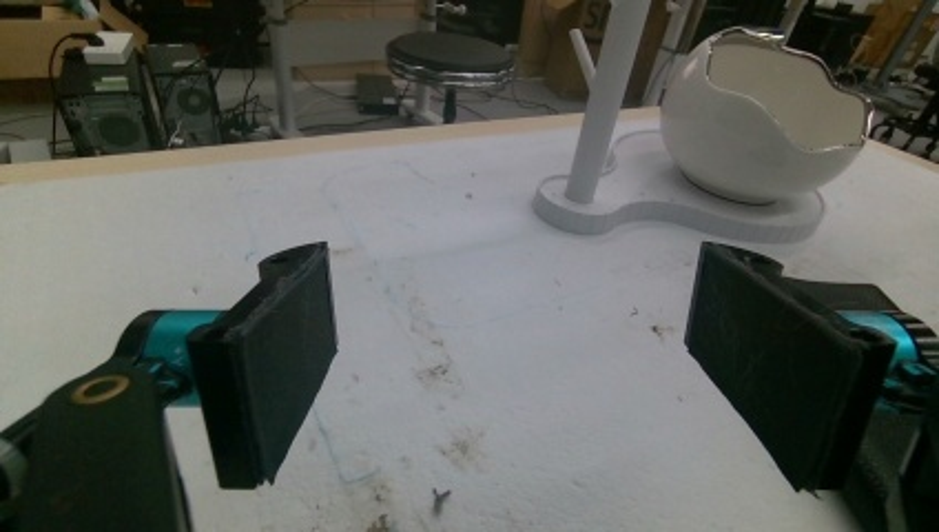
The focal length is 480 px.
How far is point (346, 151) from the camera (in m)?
0.370
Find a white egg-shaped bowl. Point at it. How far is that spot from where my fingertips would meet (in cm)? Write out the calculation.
Where the fingertips would meet: pixel (510, 298), depth ≈ 11.4 cm
White egg-shaped bowl: pixel (765, 125), depth ≈ 29.8 cm
Ahead = object depth - fingertip depth = 29.8 - 11.4 = 18.4 cm
Right of the fingertips ≈ 17.4 cm
Down from the fingertips ≈ -9.5 cm
Straight-line distance = sqrt(ahead^2 + right^2 + down^2) = sqrt(18.4^2 + 17.4^2 + (-9.5)^2) = 27.0 cm
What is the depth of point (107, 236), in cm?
25.7
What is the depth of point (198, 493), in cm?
15.7
